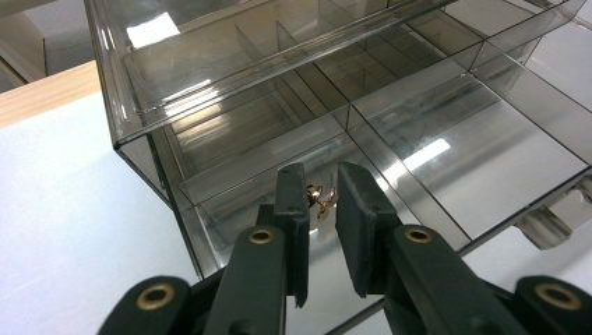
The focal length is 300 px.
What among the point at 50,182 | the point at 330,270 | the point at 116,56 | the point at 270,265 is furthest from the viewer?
the point at 50,182

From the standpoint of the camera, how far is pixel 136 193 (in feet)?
0.70

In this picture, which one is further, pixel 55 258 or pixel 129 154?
pixel 55 258

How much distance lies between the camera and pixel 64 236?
19.9 cm

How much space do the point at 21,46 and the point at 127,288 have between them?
75.18 inches

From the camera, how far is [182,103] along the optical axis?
0.348 ft

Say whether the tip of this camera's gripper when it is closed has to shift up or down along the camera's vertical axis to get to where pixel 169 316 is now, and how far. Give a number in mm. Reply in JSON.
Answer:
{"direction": "down", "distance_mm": 19}

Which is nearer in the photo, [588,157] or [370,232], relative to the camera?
[370,232]

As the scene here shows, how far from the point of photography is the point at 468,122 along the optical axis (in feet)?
0.73

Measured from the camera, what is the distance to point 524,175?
0.634ft

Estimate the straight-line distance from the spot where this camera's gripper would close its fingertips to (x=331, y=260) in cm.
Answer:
7.8

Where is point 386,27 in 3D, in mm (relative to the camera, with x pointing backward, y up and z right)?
(-124, 58, 38)

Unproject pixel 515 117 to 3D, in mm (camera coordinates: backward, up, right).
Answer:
(-220, 36, 163)

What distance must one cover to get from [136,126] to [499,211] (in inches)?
7.80

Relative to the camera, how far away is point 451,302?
0.05m

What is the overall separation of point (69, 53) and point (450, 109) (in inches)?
78.28

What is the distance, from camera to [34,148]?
24.8cm

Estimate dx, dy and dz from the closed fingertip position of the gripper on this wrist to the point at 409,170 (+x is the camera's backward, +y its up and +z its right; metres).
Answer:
(-0.090, 0.004, 0.067)

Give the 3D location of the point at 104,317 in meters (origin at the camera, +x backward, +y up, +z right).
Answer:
(-0.167, -0.084, -0.106)

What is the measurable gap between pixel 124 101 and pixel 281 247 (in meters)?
0.09

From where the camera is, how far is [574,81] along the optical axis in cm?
23.5

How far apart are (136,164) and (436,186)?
0.17 metres

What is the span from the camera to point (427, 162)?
20.5 centimetres

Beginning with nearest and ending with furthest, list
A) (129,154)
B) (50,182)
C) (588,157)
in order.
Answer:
(129,154), (588,157), (50,182)

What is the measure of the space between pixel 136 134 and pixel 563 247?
0.22m

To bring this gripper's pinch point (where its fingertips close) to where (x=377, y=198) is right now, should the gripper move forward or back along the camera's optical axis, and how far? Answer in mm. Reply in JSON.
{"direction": "back", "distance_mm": 32}
